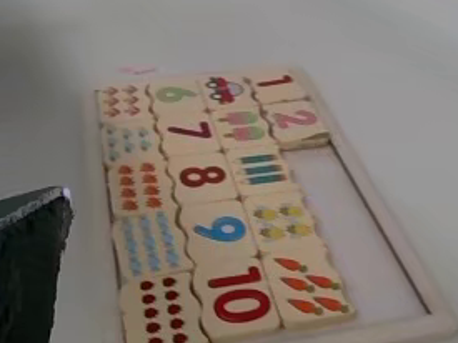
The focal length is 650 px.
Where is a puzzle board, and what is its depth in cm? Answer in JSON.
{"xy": [252, 243], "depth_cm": 26.6}
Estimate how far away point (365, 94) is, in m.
0.368
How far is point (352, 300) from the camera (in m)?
0.247
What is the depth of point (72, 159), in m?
0.316
